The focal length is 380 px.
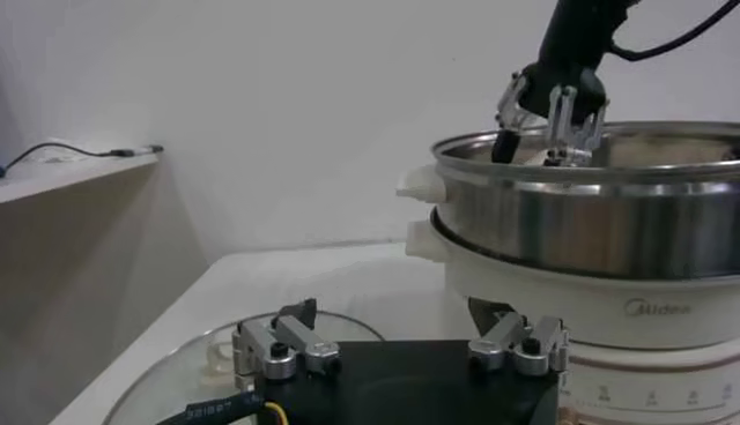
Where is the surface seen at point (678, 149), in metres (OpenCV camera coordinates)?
(0.320, -0.070, 0.395)

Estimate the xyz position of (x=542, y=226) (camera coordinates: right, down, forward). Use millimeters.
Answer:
(115, 7, 257)

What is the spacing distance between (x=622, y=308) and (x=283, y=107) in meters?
0.589

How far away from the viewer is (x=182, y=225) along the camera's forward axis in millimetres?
744

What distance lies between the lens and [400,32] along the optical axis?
62.9 cm

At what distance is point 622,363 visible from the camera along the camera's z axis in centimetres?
26.3

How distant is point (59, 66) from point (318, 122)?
0.463 metres

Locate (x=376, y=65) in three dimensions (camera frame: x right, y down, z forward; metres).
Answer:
(0.005, -0.257, 0.646)

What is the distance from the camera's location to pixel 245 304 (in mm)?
559

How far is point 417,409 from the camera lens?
0.128m

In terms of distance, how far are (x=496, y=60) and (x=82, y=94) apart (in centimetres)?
73.1

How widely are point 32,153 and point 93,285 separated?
0.280 meters

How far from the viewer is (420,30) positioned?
0.627 metres

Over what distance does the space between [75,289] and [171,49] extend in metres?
0.538

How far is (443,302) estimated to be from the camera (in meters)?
0.523

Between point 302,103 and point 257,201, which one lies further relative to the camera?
point 257,201

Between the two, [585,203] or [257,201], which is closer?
[585,203]

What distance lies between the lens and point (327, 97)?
26.16 inches

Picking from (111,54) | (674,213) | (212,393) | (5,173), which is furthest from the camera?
(111,54)

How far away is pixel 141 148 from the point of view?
68.4 centimetres

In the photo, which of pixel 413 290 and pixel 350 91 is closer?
pixel 413 290

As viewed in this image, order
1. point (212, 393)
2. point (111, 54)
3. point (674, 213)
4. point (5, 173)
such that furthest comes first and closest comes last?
point (111, 54) > point (5, 173) > point (212, 393) > point (674, 213)

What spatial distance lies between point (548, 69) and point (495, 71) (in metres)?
0.357
